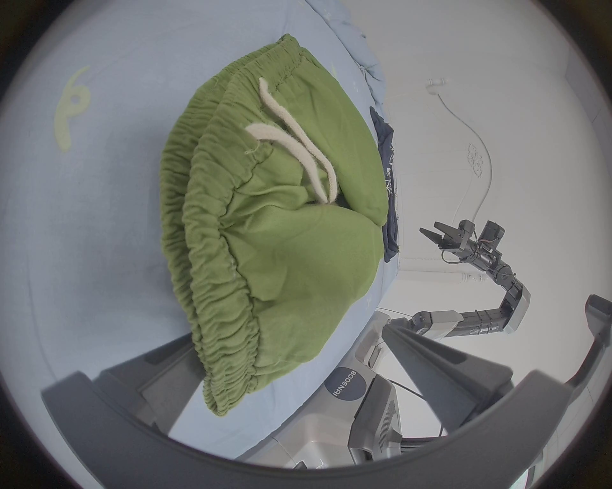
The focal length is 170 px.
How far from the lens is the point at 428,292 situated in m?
0.780

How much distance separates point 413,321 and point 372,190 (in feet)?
1.462

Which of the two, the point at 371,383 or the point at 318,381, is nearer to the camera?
the point at 318,381

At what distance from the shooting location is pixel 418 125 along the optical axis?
81.8cm

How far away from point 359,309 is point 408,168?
98.1 centimetres

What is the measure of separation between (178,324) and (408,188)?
3.809ft

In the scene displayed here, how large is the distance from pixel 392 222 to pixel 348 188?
554 mm

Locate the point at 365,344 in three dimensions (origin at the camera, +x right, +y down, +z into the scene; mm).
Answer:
(157, 271, 388)

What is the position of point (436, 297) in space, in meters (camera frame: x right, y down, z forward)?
(0.698, 0.290, 0.727)

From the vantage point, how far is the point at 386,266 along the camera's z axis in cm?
62.2

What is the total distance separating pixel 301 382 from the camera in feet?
0.528

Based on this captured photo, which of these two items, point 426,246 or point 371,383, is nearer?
point 371,383

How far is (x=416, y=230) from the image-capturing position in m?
0.898

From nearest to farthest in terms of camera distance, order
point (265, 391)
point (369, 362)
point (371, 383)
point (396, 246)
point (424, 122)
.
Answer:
point (265, 391) → point (371, 383) → point (369, 362) → point (396, 246) → point (424, 122)

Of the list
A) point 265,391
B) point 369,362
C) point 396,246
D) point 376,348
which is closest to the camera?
point 265,391

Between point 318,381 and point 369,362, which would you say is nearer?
point 318,381

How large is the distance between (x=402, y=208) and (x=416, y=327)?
76.5 centimetres

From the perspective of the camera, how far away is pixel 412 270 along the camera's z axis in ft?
2.997

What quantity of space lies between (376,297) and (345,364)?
285 mm

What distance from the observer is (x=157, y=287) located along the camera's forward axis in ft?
0.213

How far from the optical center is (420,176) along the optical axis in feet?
2.804

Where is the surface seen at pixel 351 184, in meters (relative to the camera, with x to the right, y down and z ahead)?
(0.052, -0.069, 0.181)

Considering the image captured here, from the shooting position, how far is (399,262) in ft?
3.147
